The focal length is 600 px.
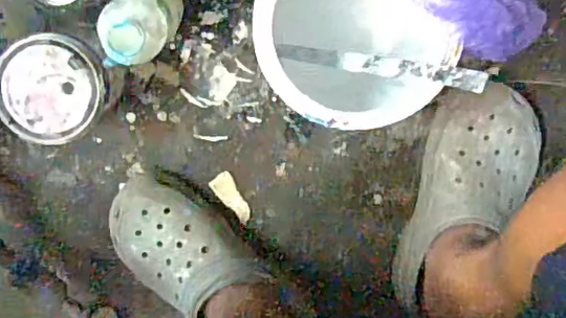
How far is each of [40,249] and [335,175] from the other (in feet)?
1.170

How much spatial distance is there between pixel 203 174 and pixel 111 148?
0.368 ft

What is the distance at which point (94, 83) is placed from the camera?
1.765ft

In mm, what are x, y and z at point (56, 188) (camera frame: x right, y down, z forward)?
(-273, 36, 708)

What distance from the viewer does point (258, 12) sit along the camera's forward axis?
459 millimetres

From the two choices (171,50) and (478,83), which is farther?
(171,50)

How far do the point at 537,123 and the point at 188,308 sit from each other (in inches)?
16.80

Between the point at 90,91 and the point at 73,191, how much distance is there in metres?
0.215

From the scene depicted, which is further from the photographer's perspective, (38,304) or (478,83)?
(38,304)

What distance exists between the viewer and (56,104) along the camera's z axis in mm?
544

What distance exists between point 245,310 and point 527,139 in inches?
14.25

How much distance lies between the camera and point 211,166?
703mm

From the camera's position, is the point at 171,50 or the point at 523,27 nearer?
the point at 523,27

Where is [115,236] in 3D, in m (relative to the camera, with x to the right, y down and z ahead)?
(-0.191, 0.088, 0.679)

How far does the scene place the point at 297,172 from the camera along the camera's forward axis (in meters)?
0.710

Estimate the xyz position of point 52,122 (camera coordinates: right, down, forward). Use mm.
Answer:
(-216, -34, 547)

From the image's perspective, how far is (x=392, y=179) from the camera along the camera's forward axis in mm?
719

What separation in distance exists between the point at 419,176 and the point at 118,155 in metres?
0.351

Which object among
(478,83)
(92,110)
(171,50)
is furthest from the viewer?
(171,50)

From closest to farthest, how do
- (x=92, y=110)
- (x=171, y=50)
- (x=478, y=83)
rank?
(x=478, y=83)
(x=92, y=110)
(x=171, y=50)

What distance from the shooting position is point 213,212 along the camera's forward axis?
27.33 inches

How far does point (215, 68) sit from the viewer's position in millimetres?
673

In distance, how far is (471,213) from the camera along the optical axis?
645mm
